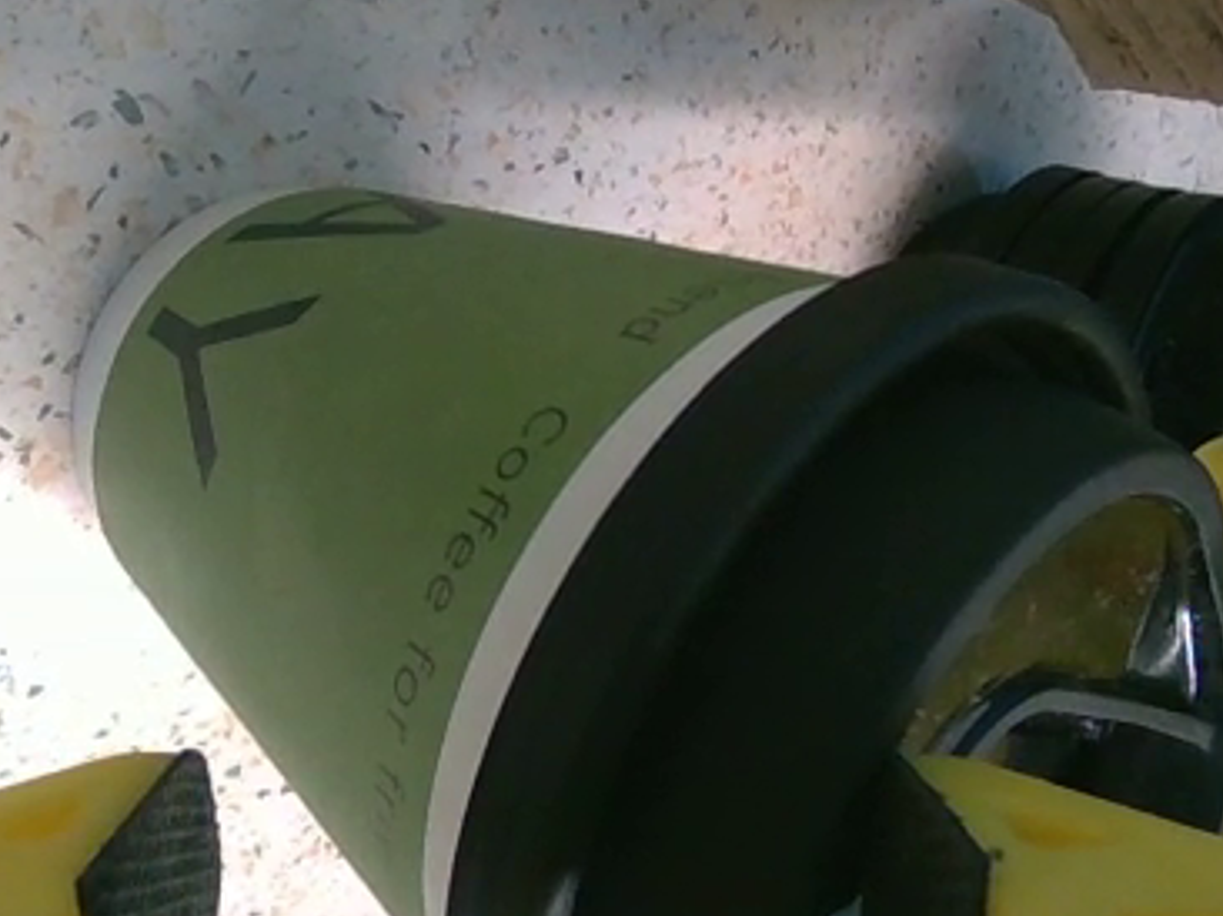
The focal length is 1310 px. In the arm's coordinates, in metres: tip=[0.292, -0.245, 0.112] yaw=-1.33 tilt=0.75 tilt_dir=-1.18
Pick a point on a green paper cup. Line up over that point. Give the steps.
Green paper cup: at (519, 513)
Going straight down, the gripper lands at: (532, 820)
Offset right in the picture ≈ 0.009 m
Offset up in the picture ≈ 0.016 m
Picture right, in the arm's axes = (cos(yaw), sin(yaw)) = (cos(-1.33), sin(-1.33)) = (0.238, -0.971)
Picture up, in the arm's axes = (-sin(yaw), cos(yaw)) = (0.971, 0.238)
Move = offset right × picture right + offset up × picture up = 0.009 × (0.238, -0.971) + 0.016 × (0.971, 0.238) = (0.018, -0.005) m
Target = tip + move = (0.292, -0.245) + (0.018, -0.005) = (0.310, -0.250) m
Distance to move = √(0.018² + (-0.005)²) = 0.019 m
Lined up before the move (within 0.02 m)? 0.019 < 0.02, so yes
